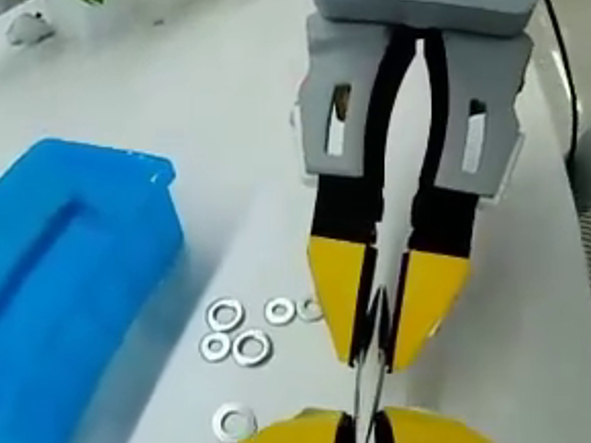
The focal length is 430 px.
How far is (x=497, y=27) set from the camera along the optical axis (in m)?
0.112

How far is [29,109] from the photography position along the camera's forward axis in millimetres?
409

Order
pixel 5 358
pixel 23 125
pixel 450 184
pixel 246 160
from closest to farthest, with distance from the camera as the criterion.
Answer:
pixel 450 184
pixel 5 358
pixel 246 160
pixel 23 125

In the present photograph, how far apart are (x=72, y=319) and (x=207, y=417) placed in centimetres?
7.3

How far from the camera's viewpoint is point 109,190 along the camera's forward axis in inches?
10.00

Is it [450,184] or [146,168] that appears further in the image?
[146,168]

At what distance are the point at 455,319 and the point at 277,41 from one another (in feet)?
1.206

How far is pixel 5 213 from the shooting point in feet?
0.758

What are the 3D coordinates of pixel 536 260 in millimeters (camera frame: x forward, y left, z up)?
(218, -136, -23)

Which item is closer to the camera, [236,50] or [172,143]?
[172,143]

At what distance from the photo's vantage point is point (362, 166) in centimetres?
14.5

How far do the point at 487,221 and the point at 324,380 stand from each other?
13.9 cm

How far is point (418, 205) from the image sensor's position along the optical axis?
14.0 centimetres

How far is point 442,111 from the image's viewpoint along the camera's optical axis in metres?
0.139

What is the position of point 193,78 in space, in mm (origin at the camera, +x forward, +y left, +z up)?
(402, 104, 139)

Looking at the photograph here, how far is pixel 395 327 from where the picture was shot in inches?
5.57

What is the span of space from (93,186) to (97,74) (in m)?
0.257

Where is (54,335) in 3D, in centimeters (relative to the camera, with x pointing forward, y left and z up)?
(15.6, 10.2, -4.7)

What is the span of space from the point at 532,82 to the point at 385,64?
31.3cm

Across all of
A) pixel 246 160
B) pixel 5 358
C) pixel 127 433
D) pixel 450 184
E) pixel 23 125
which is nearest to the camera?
pixel 450 184

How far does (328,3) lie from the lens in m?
0.117

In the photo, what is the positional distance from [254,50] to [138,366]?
13.93 inches

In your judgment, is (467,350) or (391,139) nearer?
(467,350)
